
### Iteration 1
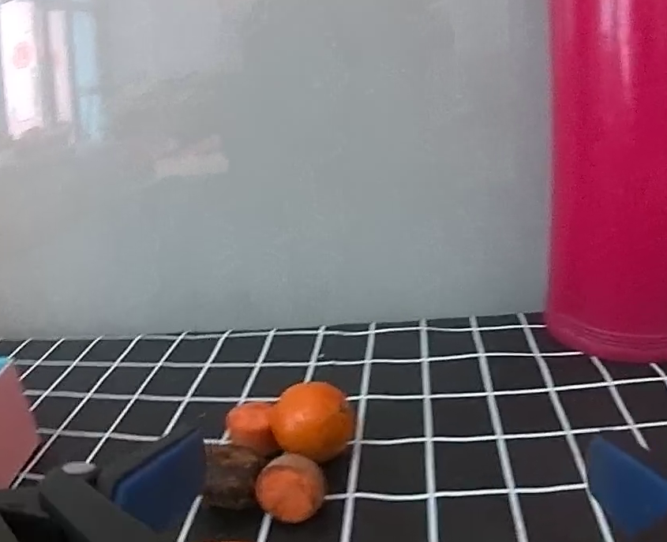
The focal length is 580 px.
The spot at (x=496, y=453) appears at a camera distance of 293 mm.

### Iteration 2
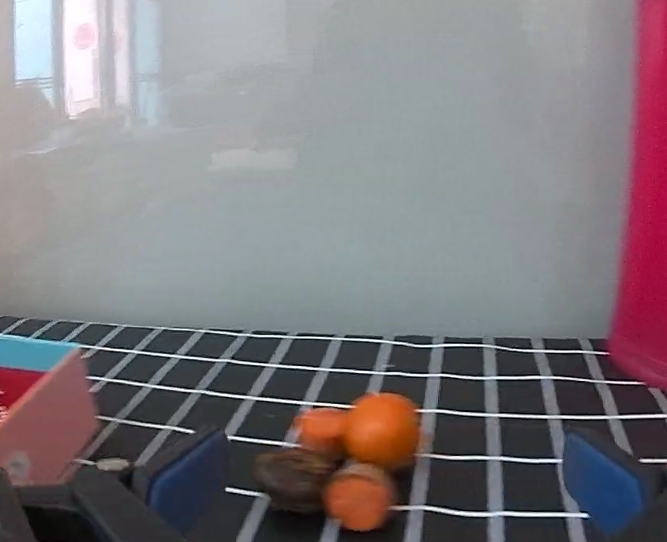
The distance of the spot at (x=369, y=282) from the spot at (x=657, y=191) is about 247 mm.

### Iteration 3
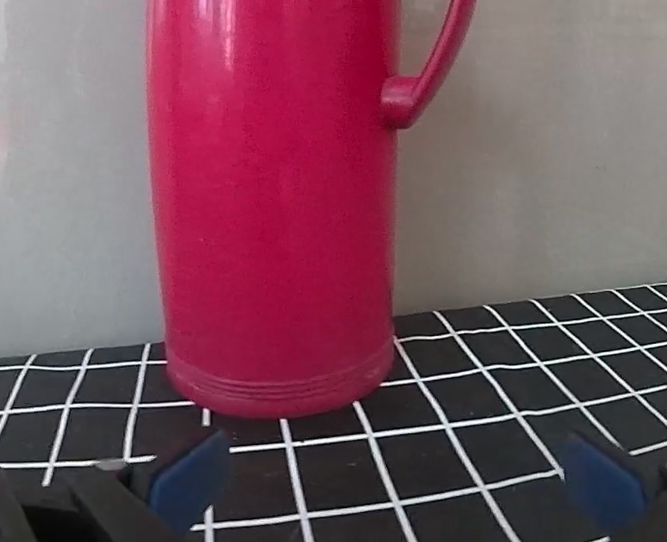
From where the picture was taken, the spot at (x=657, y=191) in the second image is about 350 mm away.

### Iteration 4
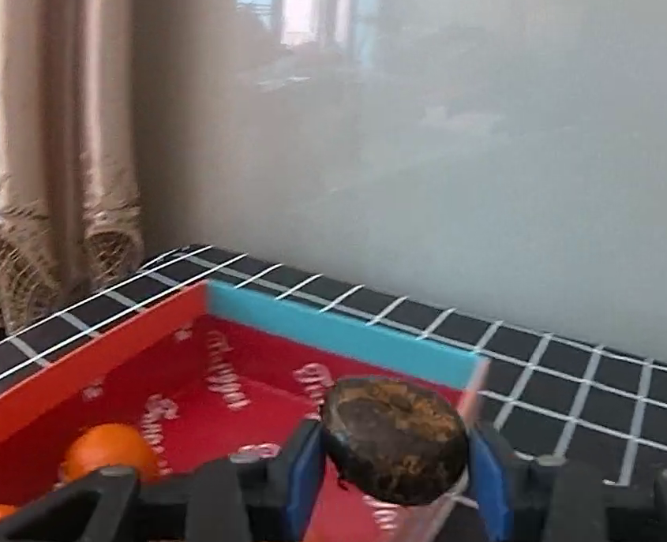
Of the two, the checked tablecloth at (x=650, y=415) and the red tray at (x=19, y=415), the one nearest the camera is the red tray.
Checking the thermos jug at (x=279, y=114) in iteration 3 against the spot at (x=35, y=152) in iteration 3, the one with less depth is the thermos jug at (x=279, y=114) in iteration 3.
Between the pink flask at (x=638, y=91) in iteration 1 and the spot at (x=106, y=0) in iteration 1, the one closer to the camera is the pink flask at (x=638, y=91) in iteration 1.

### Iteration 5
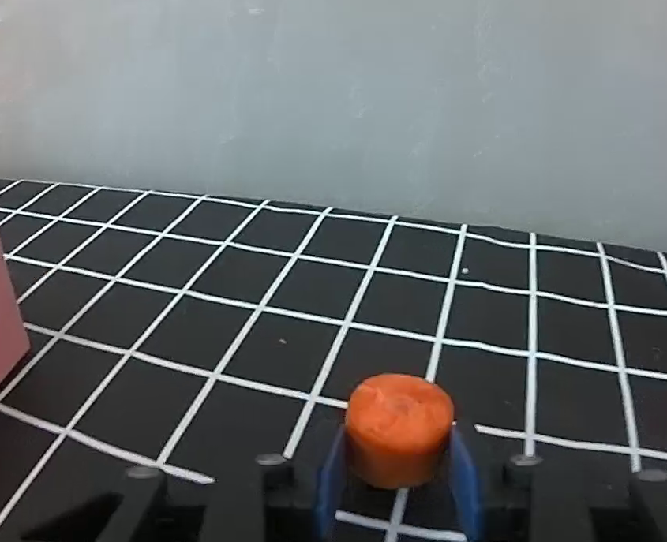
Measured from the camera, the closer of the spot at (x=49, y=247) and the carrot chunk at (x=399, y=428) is the carrot chunk at (x=399, y=428).

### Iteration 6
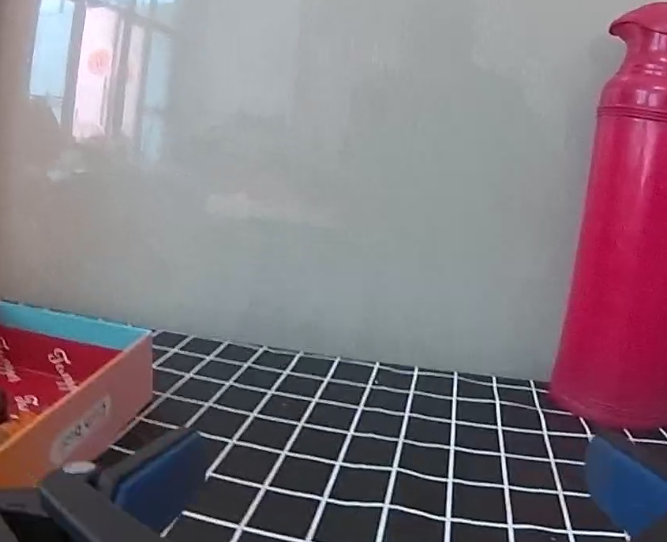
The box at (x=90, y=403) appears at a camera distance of 348 mm.
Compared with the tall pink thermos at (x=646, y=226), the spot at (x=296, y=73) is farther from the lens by 147 mm.
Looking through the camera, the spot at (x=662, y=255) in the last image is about 446 mm away.
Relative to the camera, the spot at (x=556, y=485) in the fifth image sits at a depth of 81 mm.
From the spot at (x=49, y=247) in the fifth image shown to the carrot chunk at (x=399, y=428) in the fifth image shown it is 255 mm.
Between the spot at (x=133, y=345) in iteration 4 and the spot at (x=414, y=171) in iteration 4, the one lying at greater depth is the spot at (x=414, y=171) in iteration 4.
